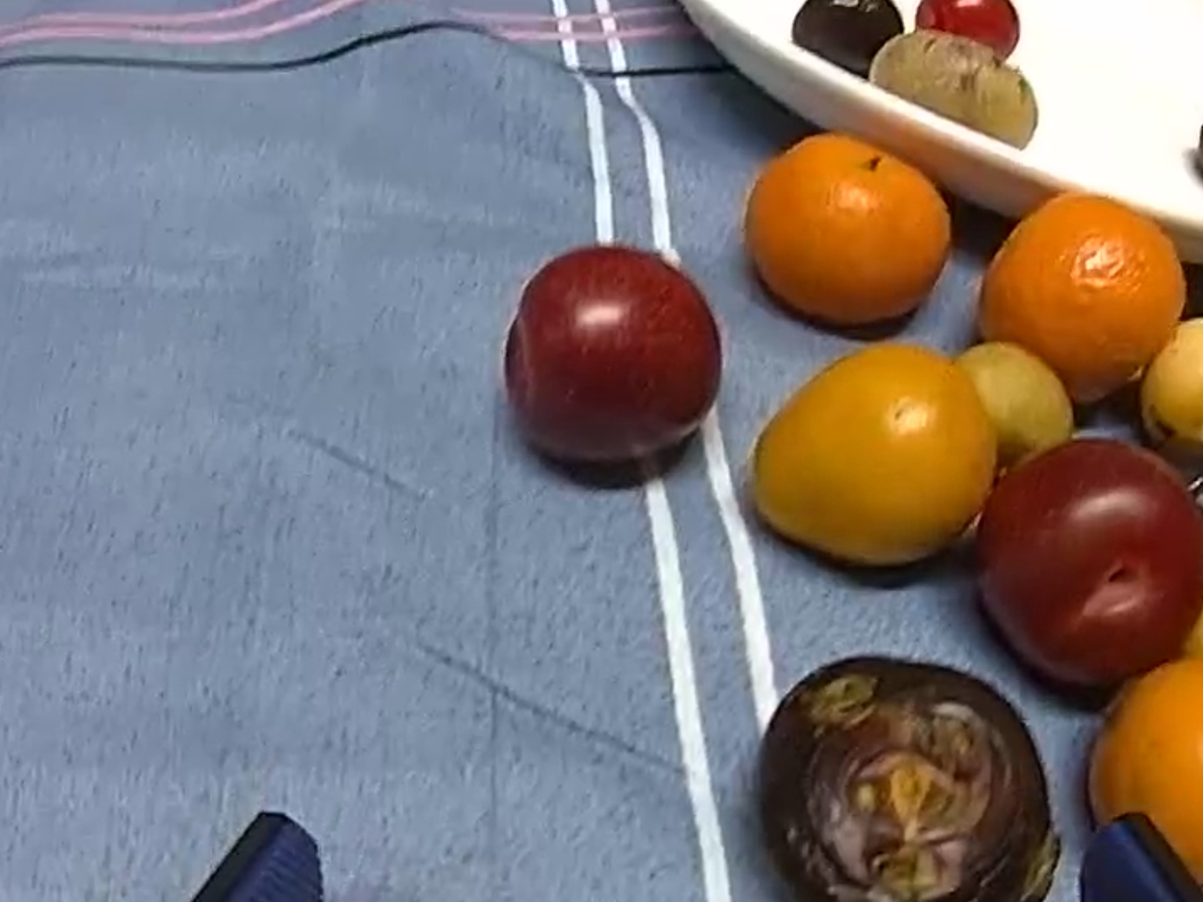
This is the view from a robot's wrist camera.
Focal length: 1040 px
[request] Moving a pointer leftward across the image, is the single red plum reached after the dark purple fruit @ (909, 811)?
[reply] yes
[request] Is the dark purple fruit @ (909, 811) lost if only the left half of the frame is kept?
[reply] yes
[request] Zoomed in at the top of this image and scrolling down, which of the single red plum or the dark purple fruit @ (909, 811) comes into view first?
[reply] the single red plum
